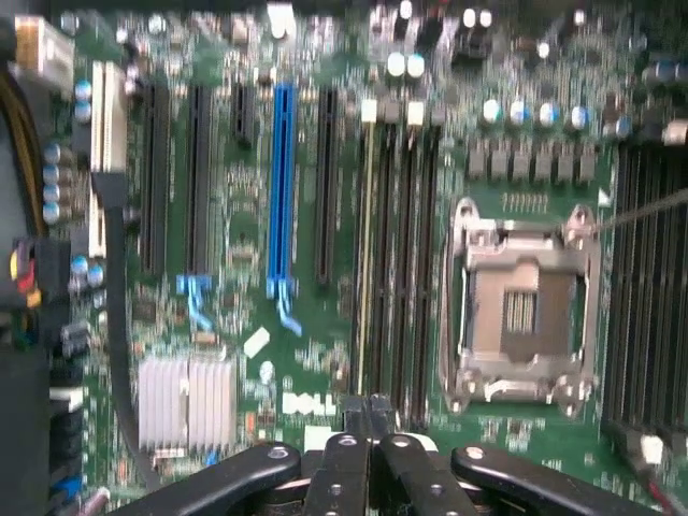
distance from camera to the surface at [515, 341]: 203 millimeters
distance from camera to the surface at [675, 428]: 199 millimeters
distance from camera to the surface at [246, 398]: 208 millimeters
distance from camera to the surface at [559, 346]: 204 millimeters
distance from camera to the surface at [548, 205]: 204 millimeters
distance from camera to the surface at [353, 105]: 203 millimeters
distance from the surface at [353, 105] to the surface at [515, 341]: 138 millimeters
depth at the surface at [660, 101]: 202 millimeters
